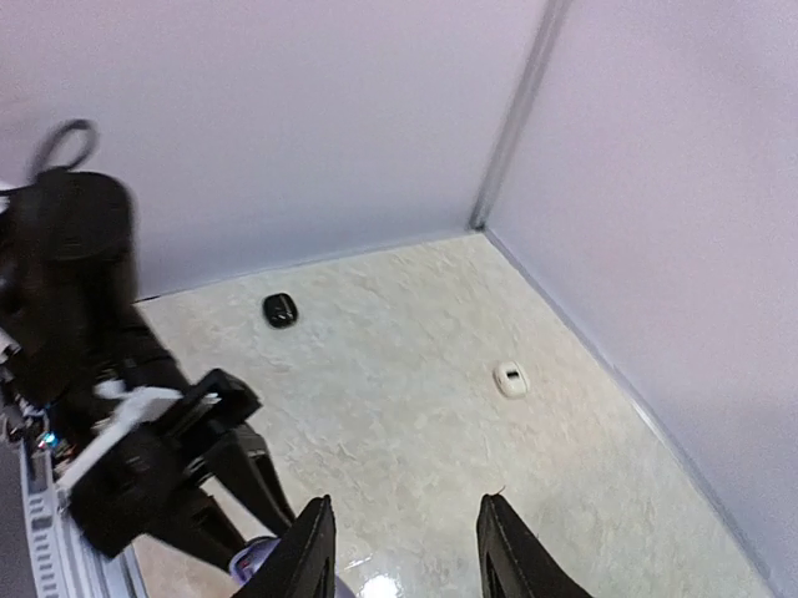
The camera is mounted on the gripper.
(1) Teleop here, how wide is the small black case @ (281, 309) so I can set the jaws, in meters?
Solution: 0.047 m.
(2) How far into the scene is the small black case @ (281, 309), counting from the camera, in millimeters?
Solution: 571 mm.
